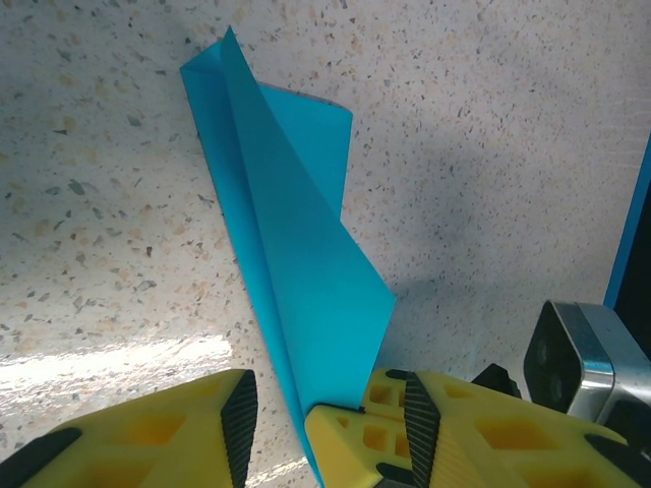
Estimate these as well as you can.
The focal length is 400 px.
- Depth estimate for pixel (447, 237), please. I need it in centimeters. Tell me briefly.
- The camera sees pixel (447, 237) at a depth of 25 centimeters.
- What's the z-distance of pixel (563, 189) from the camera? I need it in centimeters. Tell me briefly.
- The distance from the camera to pixel (563, 189) is 34 centimeters.
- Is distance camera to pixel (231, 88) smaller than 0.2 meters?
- yes
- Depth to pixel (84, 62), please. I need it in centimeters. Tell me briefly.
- The range from the camera to pixel (84, 62) is 11 centimeters.
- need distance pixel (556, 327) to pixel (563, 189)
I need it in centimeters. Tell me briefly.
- The actual distance between pixel (556, 327) and pixel (563, 189) is close to 25 centimeters.
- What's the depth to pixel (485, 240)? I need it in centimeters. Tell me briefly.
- Pixel (485, 240) is at a depth of 28 centimeters.
